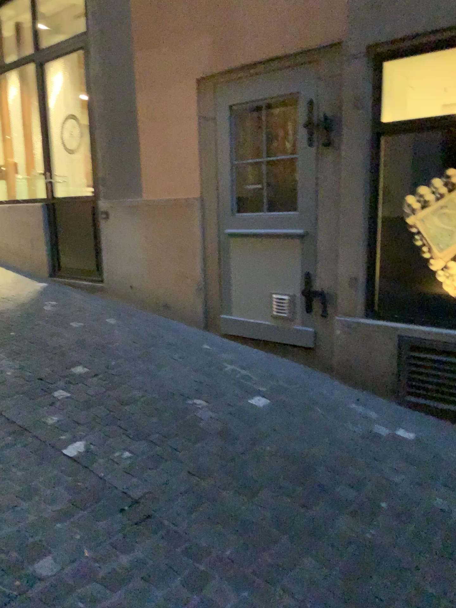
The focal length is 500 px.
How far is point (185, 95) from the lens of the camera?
4.02 meters

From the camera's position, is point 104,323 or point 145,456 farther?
point 104,323

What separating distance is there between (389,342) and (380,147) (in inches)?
48.0

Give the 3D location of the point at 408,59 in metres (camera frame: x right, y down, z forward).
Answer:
(1.22, -1.60, 3.38)

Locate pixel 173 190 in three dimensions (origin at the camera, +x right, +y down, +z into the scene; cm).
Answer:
(-46, -92, 428)

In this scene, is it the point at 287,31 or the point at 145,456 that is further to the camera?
the point at 287,31

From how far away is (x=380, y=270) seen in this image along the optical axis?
3256mm

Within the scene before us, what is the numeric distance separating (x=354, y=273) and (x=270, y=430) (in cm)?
122

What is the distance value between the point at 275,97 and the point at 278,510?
2.70 meters

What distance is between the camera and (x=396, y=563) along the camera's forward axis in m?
1.88

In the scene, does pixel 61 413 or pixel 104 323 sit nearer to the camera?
pixel 61 413

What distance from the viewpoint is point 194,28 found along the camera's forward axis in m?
3.86

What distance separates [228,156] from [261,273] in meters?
0.94

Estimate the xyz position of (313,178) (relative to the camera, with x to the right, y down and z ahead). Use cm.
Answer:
(59, -81, 342)

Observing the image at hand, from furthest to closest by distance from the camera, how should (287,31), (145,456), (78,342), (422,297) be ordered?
(78,342)
(287,31)
(422,297)
(145,456)

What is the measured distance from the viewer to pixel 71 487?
7.20 ft

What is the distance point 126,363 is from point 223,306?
974mm

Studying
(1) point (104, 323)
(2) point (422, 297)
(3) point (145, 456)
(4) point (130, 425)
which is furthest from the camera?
(1) point (104, 323)

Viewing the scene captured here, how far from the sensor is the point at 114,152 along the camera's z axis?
4.72 m

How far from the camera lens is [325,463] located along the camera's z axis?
8.14ft

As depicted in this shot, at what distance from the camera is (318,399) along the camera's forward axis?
3188mm

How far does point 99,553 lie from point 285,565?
26.7 inches

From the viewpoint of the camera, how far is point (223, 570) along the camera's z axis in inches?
71.1
